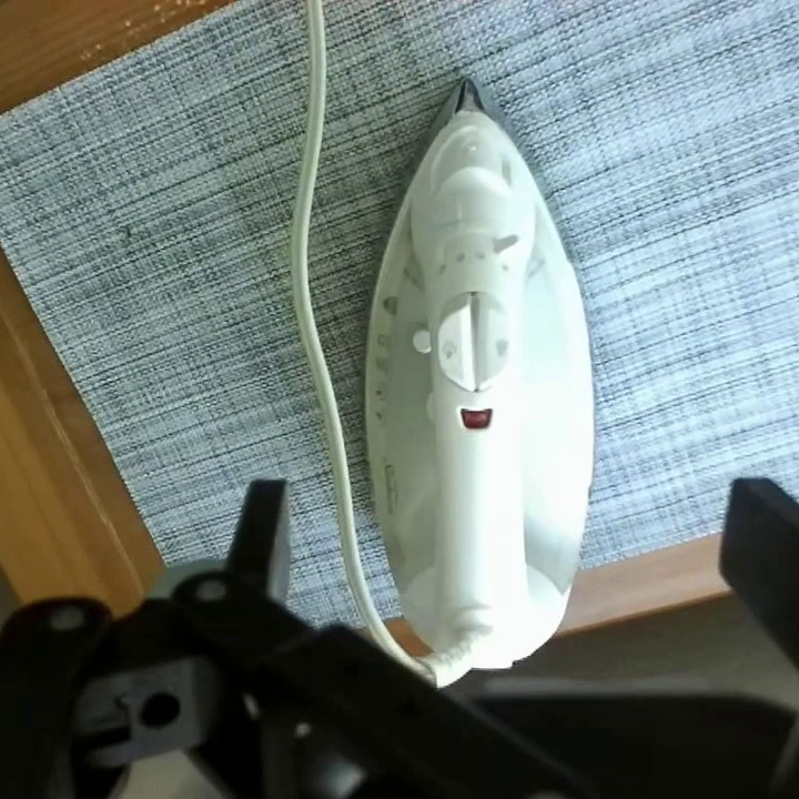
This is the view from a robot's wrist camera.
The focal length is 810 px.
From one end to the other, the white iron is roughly 252 mm.
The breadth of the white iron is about 107 mm.
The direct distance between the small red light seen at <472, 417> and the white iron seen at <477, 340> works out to 31 mm.
